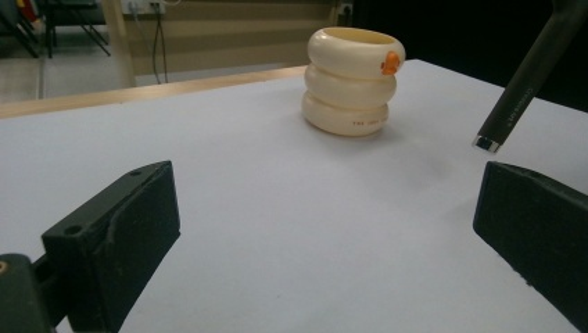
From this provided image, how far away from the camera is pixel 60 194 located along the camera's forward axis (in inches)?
8.79

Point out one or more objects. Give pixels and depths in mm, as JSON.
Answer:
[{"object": "holder", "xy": [350, 82], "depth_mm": 303}]

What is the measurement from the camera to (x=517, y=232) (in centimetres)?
8.1

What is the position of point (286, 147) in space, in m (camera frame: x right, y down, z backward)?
(-0.008, -0.020, -0.310)

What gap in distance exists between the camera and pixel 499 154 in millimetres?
338

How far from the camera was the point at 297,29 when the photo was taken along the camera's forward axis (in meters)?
1.714

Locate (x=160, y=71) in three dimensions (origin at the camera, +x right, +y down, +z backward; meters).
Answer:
(-0.646, -0.460, -1.445)

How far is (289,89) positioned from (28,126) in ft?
1.006

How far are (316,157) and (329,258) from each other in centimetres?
12.2

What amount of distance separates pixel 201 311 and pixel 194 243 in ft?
0.159

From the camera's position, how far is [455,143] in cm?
35.1

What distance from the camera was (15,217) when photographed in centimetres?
20.1

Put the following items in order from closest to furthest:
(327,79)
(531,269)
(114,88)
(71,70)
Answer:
(531,269) < (327,79) < (114,88) < (71,70)

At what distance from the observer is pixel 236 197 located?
239 mm

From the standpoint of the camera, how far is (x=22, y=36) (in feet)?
8.249

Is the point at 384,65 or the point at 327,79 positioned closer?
the point at 384,65

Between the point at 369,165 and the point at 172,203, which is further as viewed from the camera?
the point at 369,165

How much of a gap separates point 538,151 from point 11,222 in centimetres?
50.3
